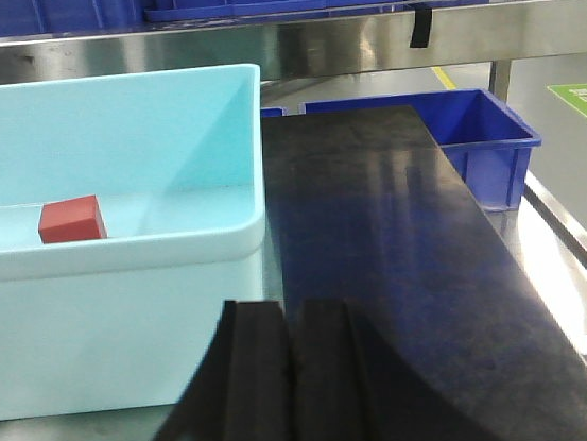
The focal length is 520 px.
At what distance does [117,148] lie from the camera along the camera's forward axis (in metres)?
0.42

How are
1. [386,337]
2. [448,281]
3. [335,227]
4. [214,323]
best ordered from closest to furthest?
[214,323] → [386,337] → [448,281] → [335,227]

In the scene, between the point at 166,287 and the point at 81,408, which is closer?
the point at 166,287

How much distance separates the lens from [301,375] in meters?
0.09

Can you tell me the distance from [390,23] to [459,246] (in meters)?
0.28

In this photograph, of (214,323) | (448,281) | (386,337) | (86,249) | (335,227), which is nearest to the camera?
(86,249)

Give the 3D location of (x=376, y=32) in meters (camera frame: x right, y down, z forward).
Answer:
(0.084, -0.192, 0.529)

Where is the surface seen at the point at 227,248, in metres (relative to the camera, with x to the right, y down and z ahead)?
(-0.026, 0.011, 0.212)

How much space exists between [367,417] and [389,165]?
0.40 m

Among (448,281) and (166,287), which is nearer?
(166,287)

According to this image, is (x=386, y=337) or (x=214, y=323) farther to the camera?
(x=386, y=337)

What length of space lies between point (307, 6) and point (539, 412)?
0.57m

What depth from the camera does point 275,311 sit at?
0.11m

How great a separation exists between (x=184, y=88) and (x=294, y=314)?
0.19 metres

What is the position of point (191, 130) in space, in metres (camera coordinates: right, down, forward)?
(-0.081, -0.072, 0.415)

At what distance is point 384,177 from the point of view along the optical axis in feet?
1.46

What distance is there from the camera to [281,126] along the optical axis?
0.56m

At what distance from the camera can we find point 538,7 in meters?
0.52

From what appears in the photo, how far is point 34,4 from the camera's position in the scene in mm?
573

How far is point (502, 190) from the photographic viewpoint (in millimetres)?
920

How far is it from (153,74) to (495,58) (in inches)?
14.05

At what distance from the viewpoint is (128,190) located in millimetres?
438

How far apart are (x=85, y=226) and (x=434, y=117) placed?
939 millimetres
